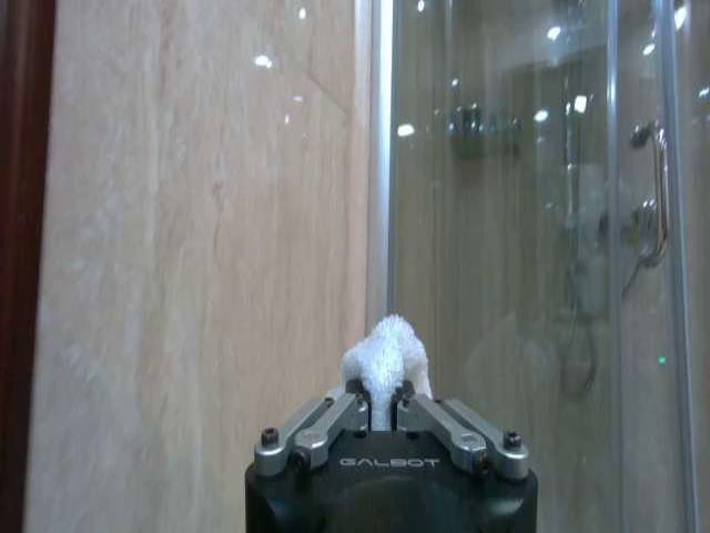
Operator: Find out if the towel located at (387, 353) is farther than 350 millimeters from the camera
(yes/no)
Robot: no
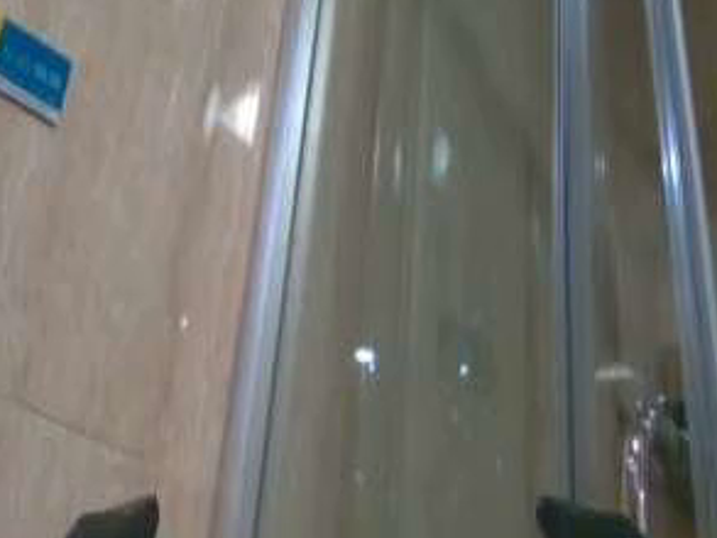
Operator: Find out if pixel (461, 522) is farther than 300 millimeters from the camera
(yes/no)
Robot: yes
